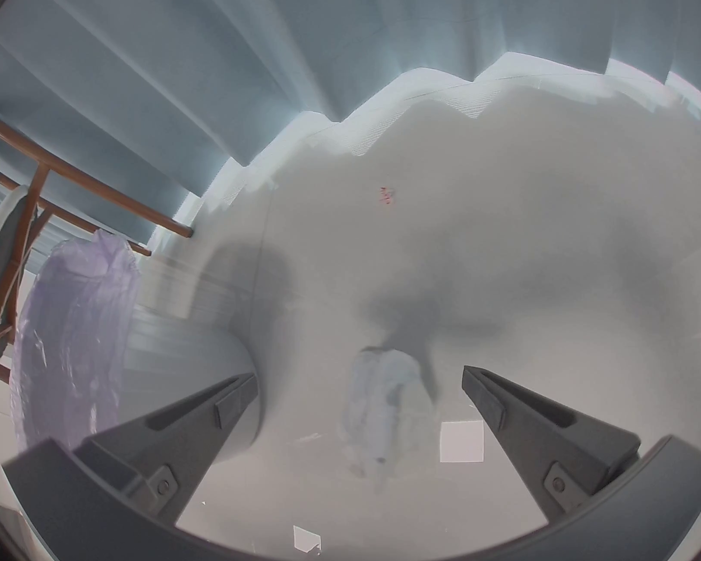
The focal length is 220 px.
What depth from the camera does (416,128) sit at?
0.274 metres

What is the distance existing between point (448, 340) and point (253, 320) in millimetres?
252

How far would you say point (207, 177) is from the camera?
450 mm

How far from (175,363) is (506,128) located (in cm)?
46.5

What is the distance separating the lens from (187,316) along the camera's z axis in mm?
398

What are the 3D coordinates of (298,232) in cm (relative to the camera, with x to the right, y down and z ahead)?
(-7.4, -6.9, 31.2)

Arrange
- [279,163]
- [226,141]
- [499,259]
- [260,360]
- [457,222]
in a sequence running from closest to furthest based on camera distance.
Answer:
[499,259] < [457,222] < [260,360] < [226,141] < [279,163]

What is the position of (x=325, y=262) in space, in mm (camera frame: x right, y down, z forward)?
(-30, -22, 272)

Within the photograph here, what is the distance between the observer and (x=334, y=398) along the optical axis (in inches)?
8.42

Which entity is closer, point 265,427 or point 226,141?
point 265,427

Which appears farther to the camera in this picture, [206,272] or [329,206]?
[206,272]

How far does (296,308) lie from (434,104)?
36.2cm

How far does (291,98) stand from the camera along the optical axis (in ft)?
1.072

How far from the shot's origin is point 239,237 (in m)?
0.385

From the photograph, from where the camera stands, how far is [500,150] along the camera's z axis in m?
0.208

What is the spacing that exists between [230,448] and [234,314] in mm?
191

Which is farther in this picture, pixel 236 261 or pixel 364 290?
pixel 236 261

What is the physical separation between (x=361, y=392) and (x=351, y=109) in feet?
1.241

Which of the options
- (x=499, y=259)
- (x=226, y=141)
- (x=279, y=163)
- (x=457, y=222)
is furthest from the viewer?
(x=279, y=163)

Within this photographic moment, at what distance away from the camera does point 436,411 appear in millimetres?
169

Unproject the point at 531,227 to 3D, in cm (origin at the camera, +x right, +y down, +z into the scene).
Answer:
(17.4, -5.0, 17.3)

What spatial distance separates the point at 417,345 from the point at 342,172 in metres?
0.258

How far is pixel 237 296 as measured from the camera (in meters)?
0.336
